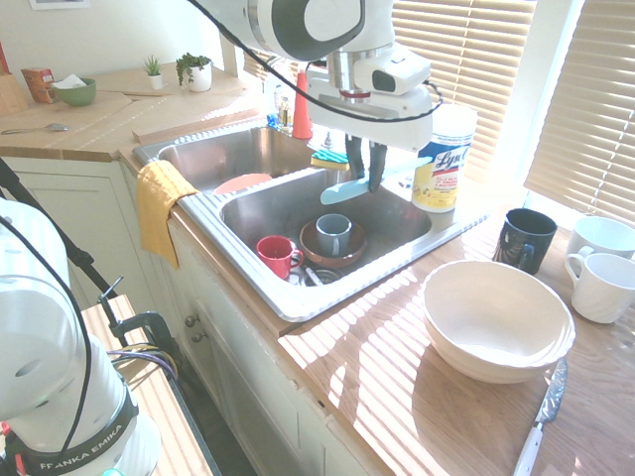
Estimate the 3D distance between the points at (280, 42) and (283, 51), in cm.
1.4
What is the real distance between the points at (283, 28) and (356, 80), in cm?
12.6
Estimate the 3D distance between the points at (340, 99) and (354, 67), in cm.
8.0
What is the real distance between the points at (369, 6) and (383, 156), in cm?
20.5
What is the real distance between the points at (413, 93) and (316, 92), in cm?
16.2
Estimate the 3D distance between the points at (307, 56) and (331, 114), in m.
0.167
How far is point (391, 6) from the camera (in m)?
0.446
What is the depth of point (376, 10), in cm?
43.1
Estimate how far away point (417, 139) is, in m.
0.486
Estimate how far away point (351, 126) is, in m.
0.554
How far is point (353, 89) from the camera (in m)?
0.500
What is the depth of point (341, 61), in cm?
46.9
